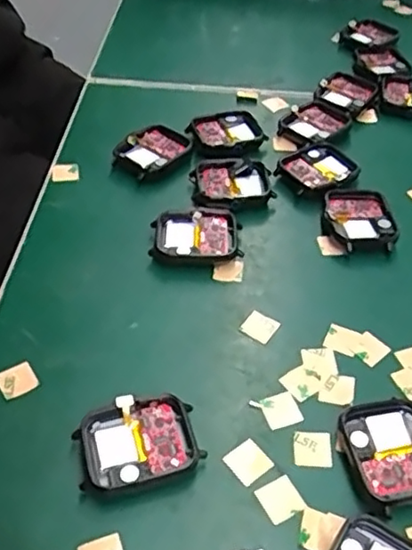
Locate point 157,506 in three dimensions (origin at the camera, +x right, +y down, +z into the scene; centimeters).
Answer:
(-1.8, 8.9, 24.0)

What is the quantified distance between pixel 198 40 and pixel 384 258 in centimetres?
28.7

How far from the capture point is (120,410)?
0.258 metres

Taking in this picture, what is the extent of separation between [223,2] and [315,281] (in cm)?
35.9

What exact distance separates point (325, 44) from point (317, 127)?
0.460 ft

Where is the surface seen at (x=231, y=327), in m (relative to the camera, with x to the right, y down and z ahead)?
(0.013, 0.026, 0.304)

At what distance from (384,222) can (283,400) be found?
0.129 metres

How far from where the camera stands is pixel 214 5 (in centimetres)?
57.1

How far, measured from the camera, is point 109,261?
336 millimetres

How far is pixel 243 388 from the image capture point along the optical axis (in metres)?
0.278

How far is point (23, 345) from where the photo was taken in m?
0.292

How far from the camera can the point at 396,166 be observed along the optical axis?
39.5 centimetres

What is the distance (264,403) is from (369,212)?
5.50 inches

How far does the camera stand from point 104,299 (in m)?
0.316

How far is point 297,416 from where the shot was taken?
0.268 m

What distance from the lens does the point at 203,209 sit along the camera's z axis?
1.145 feet

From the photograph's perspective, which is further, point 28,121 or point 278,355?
point 28,121

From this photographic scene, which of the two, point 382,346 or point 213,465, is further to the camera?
point 382,346

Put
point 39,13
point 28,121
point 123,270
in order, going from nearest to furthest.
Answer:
point 123,270 → point 28,121 → point 39,13

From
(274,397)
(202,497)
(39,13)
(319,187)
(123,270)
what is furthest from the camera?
(39,13)

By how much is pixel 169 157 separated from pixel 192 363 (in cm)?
15.3

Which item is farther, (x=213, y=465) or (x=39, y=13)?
(x=39, y=13)

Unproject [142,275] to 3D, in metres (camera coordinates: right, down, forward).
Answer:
(-0.033, 0.000, 0.328)
